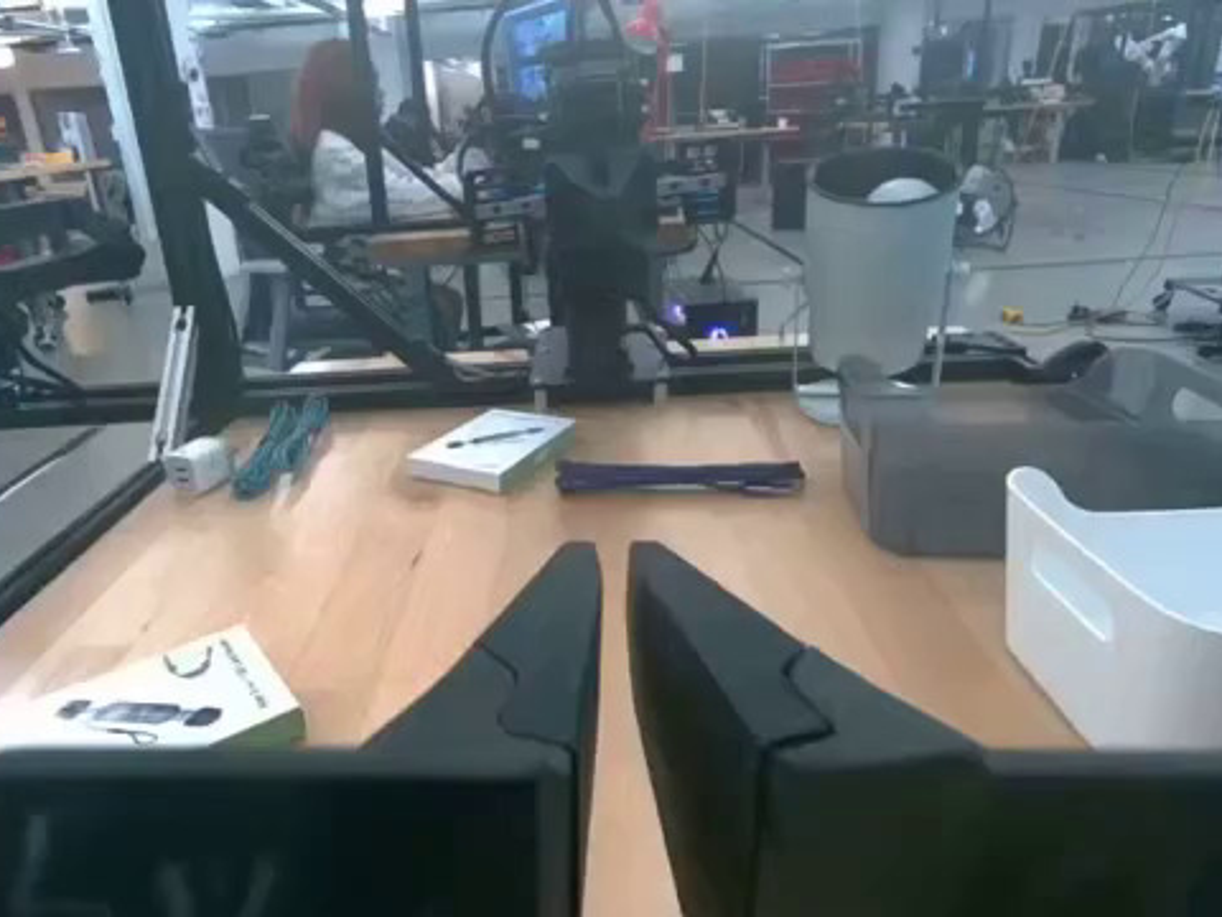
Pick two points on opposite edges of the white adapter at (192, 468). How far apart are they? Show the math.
Real size: about 4.9 cm
Endpoints: (168, 481), (227, 452)
Size in pixels = sqrt((227 - 168)^2 + (481 - 452)^2) = 66 px
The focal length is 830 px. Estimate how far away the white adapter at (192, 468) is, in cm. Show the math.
Depth = focal length * real size / size in pixels = 830 * 4.9 / 66 = 61.6 cm
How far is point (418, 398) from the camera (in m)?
0.761
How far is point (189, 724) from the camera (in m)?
0.344
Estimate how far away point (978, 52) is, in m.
4.054
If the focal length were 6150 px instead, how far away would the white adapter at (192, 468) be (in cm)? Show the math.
Depth = focal length * real size / size in pixels = 6150 * 4.9 / 66 = 456.6 cm
